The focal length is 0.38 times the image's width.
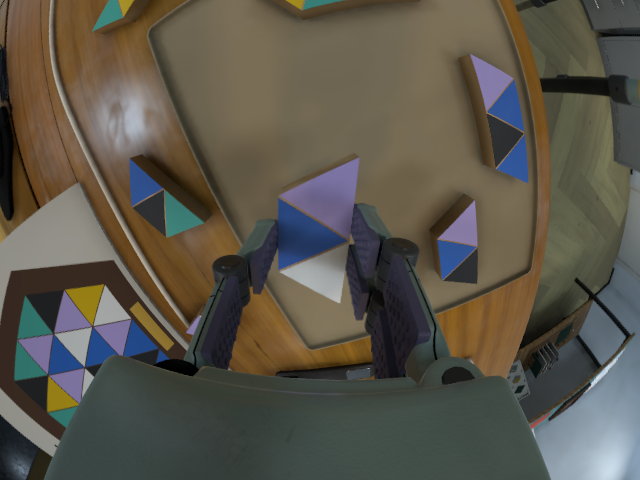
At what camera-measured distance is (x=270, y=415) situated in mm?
30

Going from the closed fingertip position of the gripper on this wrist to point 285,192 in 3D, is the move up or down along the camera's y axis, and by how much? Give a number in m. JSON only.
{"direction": "up", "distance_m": 0.031}

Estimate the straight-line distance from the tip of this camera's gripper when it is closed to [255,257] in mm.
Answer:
37

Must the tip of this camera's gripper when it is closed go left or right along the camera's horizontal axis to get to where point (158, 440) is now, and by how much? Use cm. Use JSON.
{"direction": "left", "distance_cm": 2.0}

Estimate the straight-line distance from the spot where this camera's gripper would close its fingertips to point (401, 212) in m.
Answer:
0.112

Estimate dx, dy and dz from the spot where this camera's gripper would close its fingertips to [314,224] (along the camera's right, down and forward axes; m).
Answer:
(0.001, -0.014, 0.008)

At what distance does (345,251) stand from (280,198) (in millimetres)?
50

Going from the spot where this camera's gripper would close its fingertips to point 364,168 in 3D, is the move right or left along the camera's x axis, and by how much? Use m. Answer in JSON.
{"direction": "right", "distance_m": 0.040}

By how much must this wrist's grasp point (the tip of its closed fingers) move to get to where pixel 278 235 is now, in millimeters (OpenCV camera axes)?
(-21, -8, 11)

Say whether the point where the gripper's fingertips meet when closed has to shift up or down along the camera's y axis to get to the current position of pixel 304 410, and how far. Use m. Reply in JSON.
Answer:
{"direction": "down", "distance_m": 0.021}

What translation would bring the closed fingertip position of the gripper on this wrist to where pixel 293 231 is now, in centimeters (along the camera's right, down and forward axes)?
(-1.2, -1.0, 1.0)

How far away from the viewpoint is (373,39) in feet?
0.461

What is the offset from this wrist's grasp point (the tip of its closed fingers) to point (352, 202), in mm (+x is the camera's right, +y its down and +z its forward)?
(22, -26, 2)

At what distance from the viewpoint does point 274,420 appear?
0.029m

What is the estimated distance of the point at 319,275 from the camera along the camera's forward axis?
0.506 ft

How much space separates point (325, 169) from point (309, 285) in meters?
0.074

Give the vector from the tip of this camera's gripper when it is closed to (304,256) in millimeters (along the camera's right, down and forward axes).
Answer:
(-6, 5, 18)

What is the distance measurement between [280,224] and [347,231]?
3.9 cm

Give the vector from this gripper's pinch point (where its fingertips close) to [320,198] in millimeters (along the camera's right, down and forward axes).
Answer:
(4, -28, 1)

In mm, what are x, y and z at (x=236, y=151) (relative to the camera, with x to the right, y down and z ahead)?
(-68, -72, 183)
